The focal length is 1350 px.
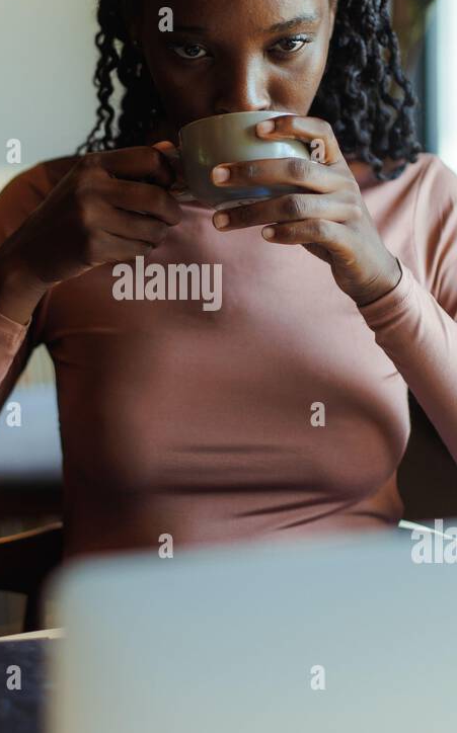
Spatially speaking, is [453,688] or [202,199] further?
[202,199]

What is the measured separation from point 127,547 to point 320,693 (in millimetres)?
679

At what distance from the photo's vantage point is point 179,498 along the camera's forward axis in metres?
1.18

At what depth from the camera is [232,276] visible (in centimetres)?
123

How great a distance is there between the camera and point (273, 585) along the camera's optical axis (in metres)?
0.52

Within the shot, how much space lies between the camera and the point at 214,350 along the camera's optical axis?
1203 millimetres

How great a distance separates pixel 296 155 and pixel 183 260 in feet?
0.93

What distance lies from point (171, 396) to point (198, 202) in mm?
188

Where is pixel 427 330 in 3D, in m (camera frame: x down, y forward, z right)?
(-0.03, 1.08, 0.16)

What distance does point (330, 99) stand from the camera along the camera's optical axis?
129 cm

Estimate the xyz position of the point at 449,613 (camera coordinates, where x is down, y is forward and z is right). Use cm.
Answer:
(10, 54, 9)

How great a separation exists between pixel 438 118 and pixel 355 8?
219 centimetres

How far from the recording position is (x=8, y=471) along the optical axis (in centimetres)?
216

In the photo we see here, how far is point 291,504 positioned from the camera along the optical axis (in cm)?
119

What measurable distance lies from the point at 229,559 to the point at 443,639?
0.09 meters

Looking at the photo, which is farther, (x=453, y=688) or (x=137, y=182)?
(x=137, y=182)

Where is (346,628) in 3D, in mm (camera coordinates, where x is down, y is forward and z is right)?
(100, 522, 45)

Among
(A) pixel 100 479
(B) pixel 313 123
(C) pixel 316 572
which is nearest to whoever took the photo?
(C) pixel 316 572

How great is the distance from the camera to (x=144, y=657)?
498mm

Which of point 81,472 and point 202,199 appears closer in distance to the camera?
point 202,199

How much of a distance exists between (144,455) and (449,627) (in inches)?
26.1

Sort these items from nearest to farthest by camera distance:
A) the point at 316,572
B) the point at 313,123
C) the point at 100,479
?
1. the point at 316,572
2. the point at 313,123
3. the point at 100,479

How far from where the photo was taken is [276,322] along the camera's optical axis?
121 cm
